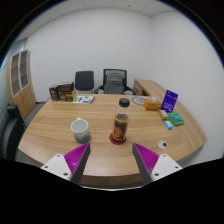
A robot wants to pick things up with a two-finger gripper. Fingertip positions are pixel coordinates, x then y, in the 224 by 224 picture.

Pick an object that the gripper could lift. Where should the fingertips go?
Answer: [[114, 107], [133, 108]]

